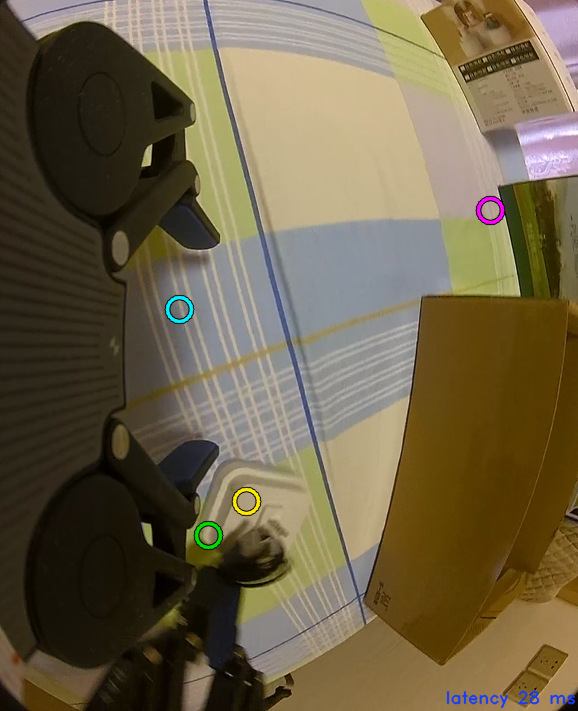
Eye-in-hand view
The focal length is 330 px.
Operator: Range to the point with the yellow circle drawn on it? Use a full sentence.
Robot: The camera is separated from the point with the yellow circle drawn on it by 18.1cm.
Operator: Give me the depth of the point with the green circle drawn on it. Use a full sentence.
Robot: The estimated depth of the point with the green circle drawn on it from the camera is 17.7cm.
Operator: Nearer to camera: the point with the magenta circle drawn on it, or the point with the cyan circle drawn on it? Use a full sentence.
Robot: Between the point with the magenta circle drawn on it and the point with the cyan circle drawn on it, the one that comes first in depth is the point with the cyan circle drawn on it.
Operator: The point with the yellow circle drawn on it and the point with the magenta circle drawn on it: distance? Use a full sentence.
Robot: The real-world distance between the point with the yellow circle drawn on it and the point with the magenta circle drawn on it is approximately 37.0cm.
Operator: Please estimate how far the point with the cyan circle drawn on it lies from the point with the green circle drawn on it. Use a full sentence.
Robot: The 3D distance between the point with the cyan circle drawn on it and the point with the green circle drawn on it comes to 13.8cm.
